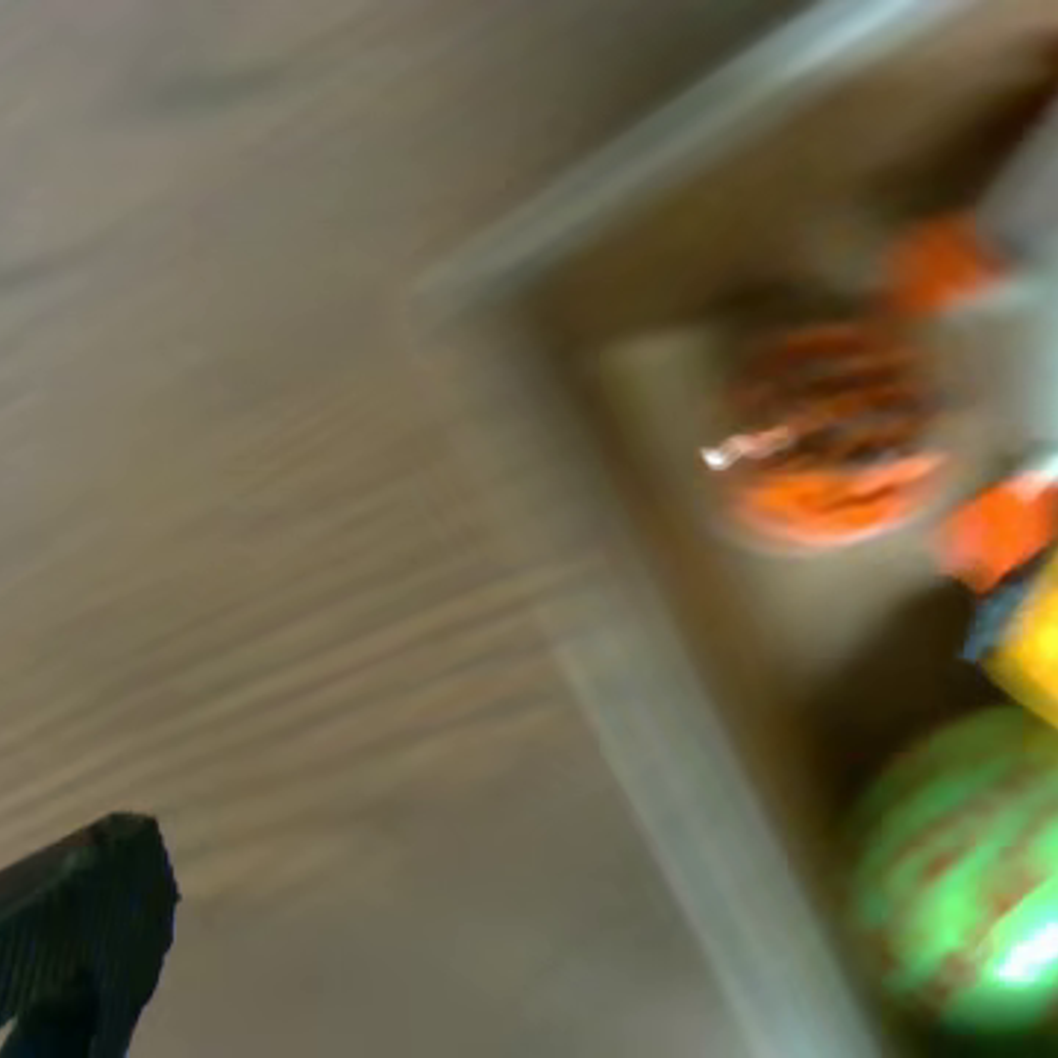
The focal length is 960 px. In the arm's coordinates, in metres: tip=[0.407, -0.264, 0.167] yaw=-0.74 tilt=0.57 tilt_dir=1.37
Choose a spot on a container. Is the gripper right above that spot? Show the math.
Container: pixel (765, 665)
Going straight down, the gripper lands at: (804, 672)
Offset right in the image ≈ -0.011 m
Offset up in the image ≈ 0.001 m
Image right, in the arm's axes = (cos(yaw), sin(yaw)) = (cos(-0.74), sin(-0.74)) = (0.738, -0.674)
Image up, in the arm's axes = (-sin(yaw), cos(yaw)) = (0.674, 0.738)
Move = offset right × image right + offset up × image up = -0.011 × (0.738, -0.674) + 0.001 × (0.674, 0.738) = (-0.007, 0.008) m
Goal = tip + move = (0.407, -0.264) + (-0.007, 0.008) = (0.400, -0.256) m
Length of the move = √((-0.007)² + 0.008²) = 0.011 m
Lined up (within 0.02 m)? 0.011 < 0.02, so yes
